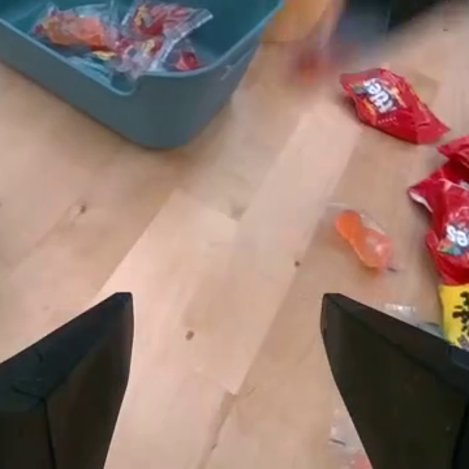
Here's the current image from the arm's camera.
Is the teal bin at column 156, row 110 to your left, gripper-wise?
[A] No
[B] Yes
B

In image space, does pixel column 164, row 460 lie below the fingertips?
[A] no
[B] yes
B

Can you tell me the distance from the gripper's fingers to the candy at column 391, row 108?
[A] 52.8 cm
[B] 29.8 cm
B

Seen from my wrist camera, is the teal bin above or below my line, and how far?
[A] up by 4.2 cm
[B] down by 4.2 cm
A

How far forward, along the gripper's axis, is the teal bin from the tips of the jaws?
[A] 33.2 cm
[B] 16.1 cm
B

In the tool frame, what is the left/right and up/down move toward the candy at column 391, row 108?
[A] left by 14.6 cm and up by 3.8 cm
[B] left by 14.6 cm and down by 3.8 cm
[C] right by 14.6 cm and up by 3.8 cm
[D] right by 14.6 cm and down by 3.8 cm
C

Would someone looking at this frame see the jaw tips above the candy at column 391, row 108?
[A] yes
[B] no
B

